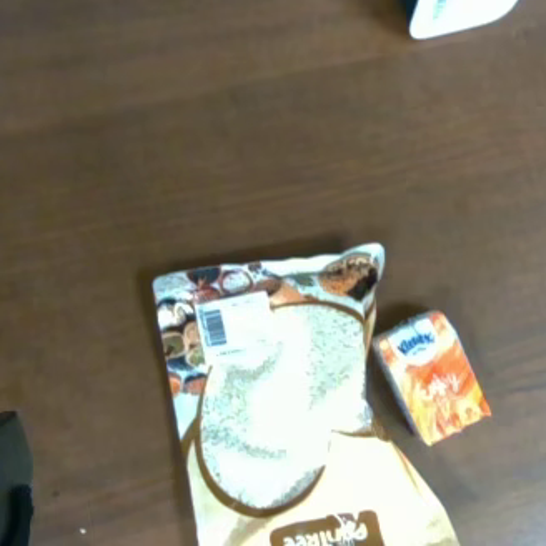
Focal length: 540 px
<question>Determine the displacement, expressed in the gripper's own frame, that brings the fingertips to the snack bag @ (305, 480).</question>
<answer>Right: 0.004 m, then down: 0.210 m, then forward: 0.170 m.</answer>
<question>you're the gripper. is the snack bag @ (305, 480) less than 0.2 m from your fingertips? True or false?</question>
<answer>False.</answer>
